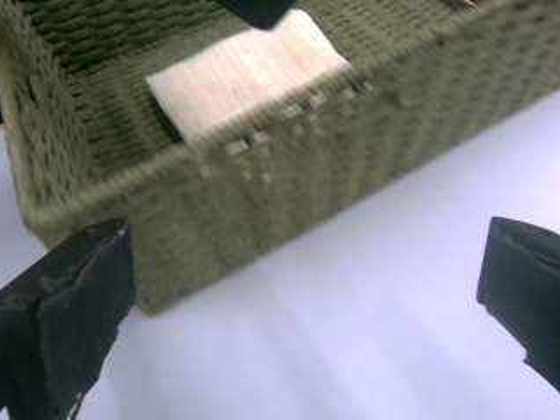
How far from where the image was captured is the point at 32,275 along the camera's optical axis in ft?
0.210

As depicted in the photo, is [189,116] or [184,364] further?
[189,116]

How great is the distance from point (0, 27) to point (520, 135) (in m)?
0.345

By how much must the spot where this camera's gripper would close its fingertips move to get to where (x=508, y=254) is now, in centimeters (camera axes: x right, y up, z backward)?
(4.1, -0.3, 3.2)

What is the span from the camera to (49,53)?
0.313 m

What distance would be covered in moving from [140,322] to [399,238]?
0.170 m

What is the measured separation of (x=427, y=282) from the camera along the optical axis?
9.08 inches

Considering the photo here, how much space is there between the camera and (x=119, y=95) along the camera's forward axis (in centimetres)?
33.1

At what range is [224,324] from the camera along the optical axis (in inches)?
8.85

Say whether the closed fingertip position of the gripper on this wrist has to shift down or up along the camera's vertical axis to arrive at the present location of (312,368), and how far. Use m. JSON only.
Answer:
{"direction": "down", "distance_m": 0.081}

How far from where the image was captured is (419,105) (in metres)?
0.208

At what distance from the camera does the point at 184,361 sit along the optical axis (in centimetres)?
21.5

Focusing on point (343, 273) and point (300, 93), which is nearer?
point (300, 93)

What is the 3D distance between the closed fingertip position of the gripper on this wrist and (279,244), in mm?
132

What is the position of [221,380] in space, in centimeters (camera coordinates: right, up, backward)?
(-3.2, -9.4, -20.9)

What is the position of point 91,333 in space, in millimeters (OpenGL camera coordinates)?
(-36, -23, -71)

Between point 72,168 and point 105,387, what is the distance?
125 millimetres

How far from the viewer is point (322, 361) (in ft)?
0.693

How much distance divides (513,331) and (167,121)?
0.287 meters

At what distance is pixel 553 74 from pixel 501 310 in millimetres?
269

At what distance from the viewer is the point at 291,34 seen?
0.321m

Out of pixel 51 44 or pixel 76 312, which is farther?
pixel 51 44

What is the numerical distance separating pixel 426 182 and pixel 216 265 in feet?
0.513

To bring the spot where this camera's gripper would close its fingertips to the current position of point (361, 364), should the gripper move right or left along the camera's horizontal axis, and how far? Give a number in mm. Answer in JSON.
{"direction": "right", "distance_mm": 38}

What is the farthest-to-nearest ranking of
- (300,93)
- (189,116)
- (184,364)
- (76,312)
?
1. (189,116)
2. (184,364)
3. (300,93)
4. (76,312)

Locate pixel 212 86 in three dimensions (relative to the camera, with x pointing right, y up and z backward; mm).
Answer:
(-53, 98, -301)

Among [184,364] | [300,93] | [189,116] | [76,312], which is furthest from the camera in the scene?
[189,116]
